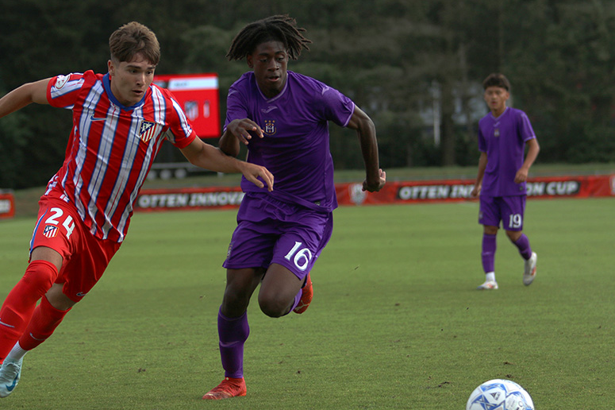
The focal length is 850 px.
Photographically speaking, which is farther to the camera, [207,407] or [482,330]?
[482,330]

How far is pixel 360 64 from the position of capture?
58.0m

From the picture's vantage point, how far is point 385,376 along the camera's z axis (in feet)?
17.9

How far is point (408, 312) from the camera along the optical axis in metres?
8.25

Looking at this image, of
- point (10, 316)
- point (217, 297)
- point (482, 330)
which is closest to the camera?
point (10, 316)

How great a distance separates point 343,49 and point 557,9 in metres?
15.5

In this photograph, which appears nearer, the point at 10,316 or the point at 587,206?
the point at 10,316

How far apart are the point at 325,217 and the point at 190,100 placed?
31.7 m

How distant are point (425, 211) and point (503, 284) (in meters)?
18.3

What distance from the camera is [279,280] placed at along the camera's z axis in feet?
16.2

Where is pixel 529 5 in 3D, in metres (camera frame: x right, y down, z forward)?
(15.27, -13.72, 58.42)

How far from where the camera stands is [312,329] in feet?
24.5

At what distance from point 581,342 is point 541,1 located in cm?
5572

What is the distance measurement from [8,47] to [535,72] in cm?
3586

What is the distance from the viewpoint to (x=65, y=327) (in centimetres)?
782

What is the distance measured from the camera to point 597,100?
194 ft

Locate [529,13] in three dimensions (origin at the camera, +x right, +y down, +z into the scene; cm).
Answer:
(1530, -1315, 5856)

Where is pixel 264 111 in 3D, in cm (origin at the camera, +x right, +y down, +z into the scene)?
(-26, -56, 513)

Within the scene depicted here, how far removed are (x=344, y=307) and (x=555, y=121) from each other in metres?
53.4

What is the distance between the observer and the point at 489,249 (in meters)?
9.96

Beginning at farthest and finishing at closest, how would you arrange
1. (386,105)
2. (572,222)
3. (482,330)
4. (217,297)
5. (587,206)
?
(386,105) → (587,206) → (572,222) → (217,297) → (482,330)

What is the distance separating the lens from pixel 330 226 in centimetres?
552
